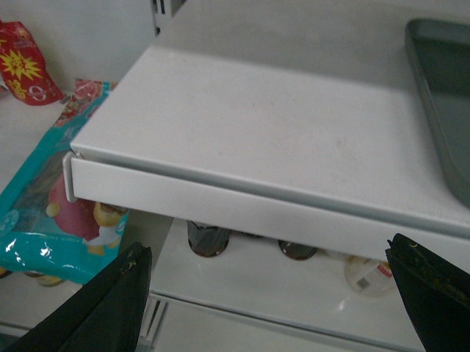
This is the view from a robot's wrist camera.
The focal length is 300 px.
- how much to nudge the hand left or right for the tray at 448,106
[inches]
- Close to 6.8in to the right.
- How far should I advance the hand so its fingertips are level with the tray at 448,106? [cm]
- 17.8cm from the fingertips.
